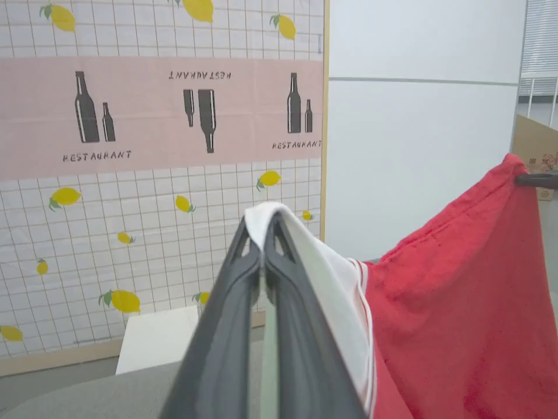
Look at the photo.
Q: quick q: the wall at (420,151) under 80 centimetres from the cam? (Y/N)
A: N
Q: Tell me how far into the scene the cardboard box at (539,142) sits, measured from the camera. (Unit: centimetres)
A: 232.5
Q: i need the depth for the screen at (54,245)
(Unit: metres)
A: 0.735
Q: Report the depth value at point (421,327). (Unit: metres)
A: 0.281
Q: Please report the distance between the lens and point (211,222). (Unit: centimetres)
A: 88.6
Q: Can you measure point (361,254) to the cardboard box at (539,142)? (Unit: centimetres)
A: 205.4
